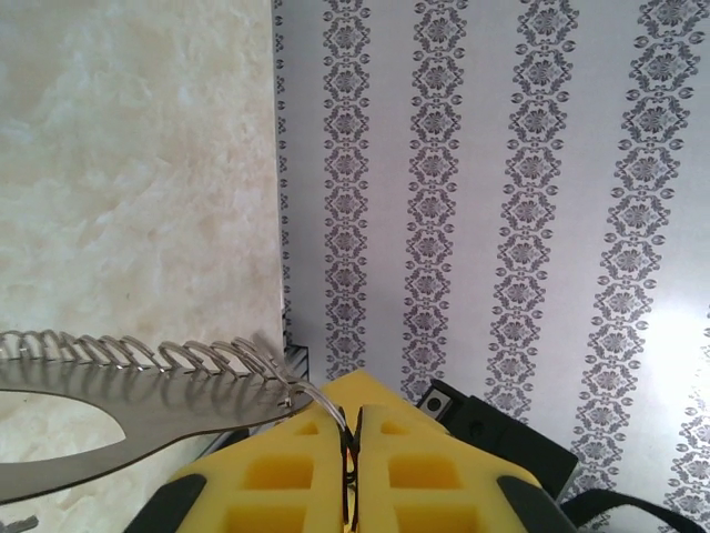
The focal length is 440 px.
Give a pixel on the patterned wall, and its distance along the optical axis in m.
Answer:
(499,167), 0.603 m

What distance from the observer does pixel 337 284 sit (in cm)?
72.2

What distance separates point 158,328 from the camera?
40.6cm

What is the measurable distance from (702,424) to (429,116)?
0.577 meters

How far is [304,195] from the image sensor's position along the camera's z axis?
702 mm

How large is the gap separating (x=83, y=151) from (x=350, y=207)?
0.417 meters

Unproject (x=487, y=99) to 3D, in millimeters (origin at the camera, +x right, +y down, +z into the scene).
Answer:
(189, -231, 587)

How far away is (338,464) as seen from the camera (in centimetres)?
6.7

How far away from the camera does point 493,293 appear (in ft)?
2.126

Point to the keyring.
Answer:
(123, 405)

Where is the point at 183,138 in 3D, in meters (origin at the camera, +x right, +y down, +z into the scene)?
(-0.158, -0.127, 0.418)

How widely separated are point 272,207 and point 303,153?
0.130m

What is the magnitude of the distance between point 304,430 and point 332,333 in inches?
26.46

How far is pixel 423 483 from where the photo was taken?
7.3 cm

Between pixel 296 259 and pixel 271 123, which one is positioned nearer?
pixel 271 123

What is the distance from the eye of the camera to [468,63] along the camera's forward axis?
583 mm

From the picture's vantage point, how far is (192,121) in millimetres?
428

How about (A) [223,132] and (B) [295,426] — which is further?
(A) [223,132]

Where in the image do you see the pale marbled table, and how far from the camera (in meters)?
[134, 167], 0.364 meters

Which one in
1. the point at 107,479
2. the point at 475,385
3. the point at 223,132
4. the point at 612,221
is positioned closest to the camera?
the point at 107,479
